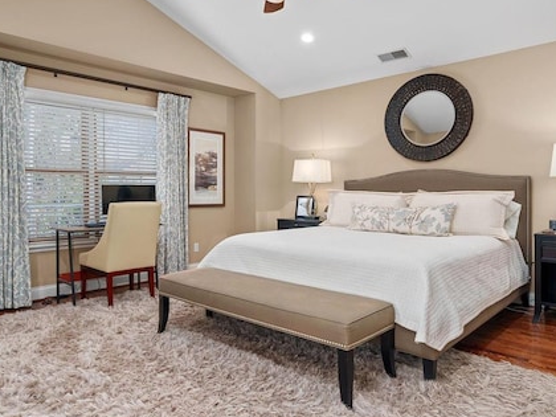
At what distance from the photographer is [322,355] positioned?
110 inches

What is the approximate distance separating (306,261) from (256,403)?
3.38ft

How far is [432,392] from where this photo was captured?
7.60 feet

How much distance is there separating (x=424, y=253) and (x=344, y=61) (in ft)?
9.99

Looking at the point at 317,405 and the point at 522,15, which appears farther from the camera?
the point at 522,15

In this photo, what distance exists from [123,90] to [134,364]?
11.0 feet

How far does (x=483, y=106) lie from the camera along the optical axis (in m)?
4.44

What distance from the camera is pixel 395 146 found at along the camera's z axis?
5014 millimetres

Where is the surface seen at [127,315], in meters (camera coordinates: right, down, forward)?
(-1.28, 0.91, 3.62)

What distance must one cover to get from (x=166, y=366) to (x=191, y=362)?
152 millimetres

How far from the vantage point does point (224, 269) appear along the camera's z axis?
3.44 meters

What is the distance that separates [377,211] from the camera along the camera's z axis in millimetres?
4132

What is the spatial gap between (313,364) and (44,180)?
332 centimetres

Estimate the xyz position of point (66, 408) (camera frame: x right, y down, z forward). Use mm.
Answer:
(-1041, 981, 2095)

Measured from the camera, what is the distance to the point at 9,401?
7.01 ft

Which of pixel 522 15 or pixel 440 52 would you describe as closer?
pixel 522 15

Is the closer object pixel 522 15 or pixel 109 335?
pixel 109 335

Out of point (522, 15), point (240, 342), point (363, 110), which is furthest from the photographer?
point (363, 110)

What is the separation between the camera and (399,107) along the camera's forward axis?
16.3 feet

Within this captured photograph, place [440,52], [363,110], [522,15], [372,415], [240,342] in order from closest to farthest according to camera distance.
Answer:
[372,415], [240,342], [522,15], [440,52], [363,110]

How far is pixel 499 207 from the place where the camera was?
3883 mm

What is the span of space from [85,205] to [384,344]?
3.54 metres

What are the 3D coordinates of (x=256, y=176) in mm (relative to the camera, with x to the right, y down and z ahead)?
(-307, -435, 5859)
